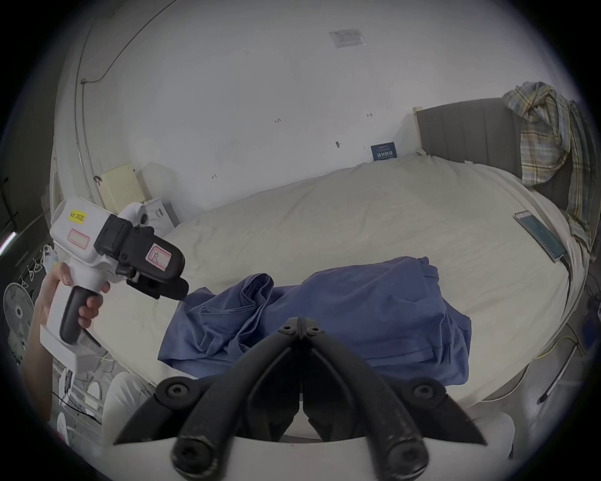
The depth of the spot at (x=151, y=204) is 1174 mm.
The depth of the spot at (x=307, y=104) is 952 mm.
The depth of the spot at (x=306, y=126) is 1028 mm.
